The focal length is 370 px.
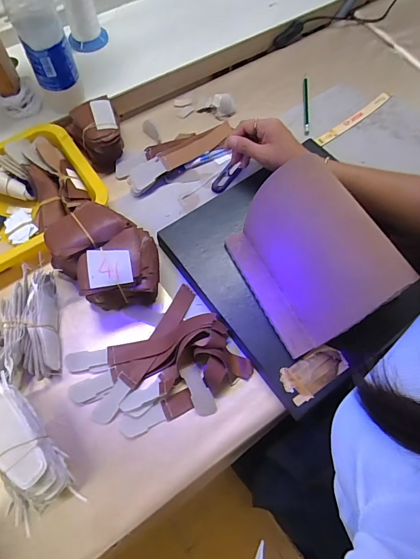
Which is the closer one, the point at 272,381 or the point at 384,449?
the point at 384,449

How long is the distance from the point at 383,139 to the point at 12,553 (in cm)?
76.3

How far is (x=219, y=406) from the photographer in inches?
17.62

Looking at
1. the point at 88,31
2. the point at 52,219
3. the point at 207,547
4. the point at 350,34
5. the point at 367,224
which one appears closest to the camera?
the point at 367,224

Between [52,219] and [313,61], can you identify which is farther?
[313,61]

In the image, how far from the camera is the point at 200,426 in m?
0.440

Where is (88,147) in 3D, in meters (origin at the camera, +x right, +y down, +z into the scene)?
(-0.182, -0.198, 0.550)

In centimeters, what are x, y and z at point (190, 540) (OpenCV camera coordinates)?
(-5.3, 71.8, 101.0)

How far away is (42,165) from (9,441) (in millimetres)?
385

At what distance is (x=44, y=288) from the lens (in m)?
0.458

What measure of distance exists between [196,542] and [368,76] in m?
1.196

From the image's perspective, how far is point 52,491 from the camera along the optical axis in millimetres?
394

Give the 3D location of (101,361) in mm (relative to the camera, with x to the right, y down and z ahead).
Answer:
(-137, 104, 465)

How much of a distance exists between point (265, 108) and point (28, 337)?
0.536 metres

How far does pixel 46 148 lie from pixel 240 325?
0.413m

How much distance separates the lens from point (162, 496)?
0.408m

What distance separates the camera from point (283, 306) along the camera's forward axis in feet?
1.525

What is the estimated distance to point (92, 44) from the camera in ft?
2.147

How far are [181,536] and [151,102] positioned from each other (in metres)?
1.086

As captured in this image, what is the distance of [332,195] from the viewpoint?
0.408m

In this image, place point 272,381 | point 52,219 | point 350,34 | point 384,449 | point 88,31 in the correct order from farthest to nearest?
1. point 350,34
2. point 88,31
3. point 52,219
4. point 272,381
5. point 384,449

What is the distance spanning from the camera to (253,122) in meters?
0.505

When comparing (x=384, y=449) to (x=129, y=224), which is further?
(x=129, y=224)
